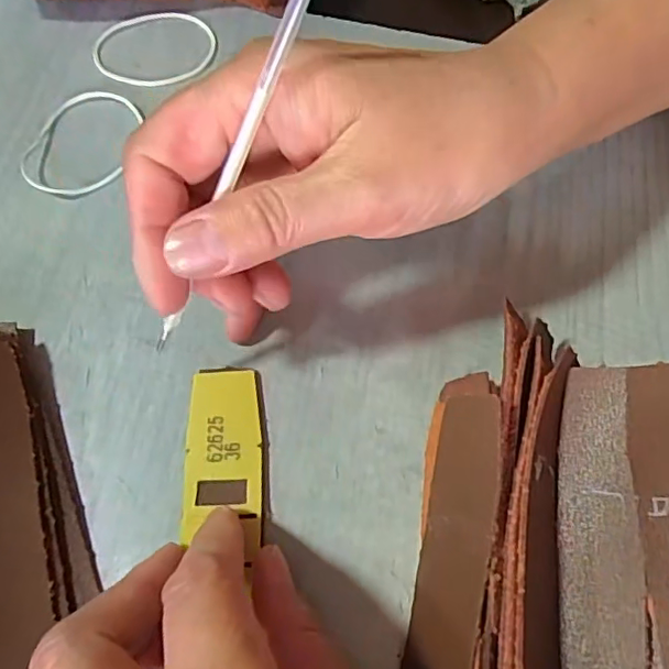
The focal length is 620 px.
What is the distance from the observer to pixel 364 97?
166 mm

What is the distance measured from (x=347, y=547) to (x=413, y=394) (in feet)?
0.19

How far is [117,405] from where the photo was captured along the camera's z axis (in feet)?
0.72

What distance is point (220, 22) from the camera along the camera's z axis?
0.30 m

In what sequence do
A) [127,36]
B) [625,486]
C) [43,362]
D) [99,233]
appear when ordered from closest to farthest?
1. [625,486]
2. [43,362]
3. [99,233]
4. [127,36]

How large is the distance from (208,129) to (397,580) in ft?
0.49

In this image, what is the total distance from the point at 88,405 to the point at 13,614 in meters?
0.07

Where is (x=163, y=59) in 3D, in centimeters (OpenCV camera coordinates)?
(-7.8, -12.6, 28.5)

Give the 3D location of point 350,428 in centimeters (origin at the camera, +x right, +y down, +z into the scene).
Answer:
(0.6, 3.4, 22.2)

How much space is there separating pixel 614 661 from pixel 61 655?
0.15 meters

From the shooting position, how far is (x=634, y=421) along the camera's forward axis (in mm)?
197

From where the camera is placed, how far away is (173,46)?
0.29 meters

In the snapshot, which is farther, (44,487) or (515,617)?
(44,487)

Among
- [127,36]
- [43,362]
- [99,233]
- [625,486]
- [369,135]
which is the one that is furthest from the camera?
[127,36]

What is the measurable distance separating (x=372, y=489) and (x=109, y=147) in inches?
7.06

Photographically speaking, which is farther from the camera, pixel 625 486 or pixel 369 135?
pixel 625 486

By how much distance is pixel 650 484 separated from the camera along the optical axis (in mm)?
190

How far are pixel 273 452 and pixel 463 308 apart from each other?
9.2 cm

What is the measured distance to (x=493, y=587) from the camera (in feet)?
0.58

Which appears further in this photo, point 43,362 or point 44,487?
point 43,362

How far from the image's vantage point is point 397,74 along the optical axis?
0.17 meters

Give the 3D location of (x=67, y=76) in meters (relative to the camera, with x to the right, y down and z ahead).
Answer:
(-0.119, -0.115, 0.277)

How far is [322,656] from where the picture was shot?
0.17 metres
